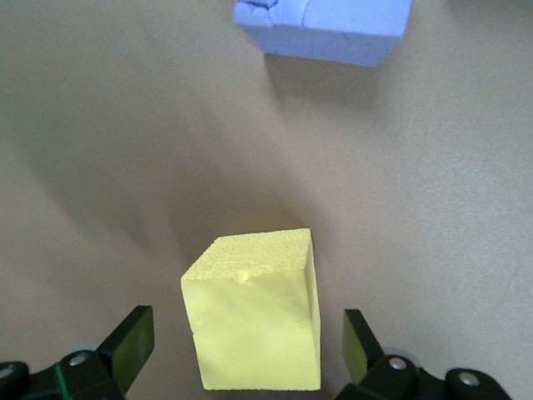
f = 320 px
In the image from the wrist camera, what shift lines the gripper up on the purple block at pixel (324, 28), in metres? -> Shift 0.030 m to the right and 0.129 m up.
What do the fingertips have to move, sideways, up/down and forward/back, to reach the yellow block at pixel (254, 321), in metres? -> The fingertips need to go 0.004 m to the right, 0.010 m up and 0.016 m back.
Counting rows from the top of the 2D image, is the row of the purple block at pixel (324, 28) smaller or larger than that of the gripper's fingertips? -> The row number is smaller for the purple block at pixel (324, 28).
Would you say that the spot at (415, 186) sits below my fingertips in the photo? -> No.
